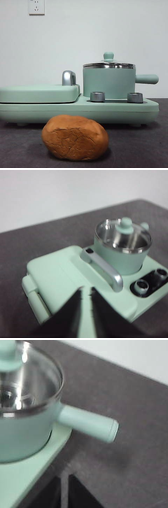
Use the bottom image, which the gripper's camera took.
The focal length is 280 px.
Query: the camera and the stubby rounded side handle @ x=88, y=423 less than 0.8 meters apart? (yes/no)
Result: yes
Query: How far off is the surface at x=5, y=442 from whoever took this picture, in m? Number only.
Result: 0.319
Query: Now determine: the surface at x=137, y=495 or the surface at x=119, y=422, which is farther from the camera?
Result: surface at x=119, y=422
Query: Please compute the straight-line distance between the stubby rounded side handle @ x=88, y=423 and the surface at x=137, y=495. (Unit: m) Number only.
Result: 0.157
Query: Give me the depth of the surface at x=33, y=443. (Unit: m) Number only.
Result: 0.350
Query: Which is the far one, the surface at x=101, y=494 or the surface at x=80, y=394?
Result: surface at x=80, y=394
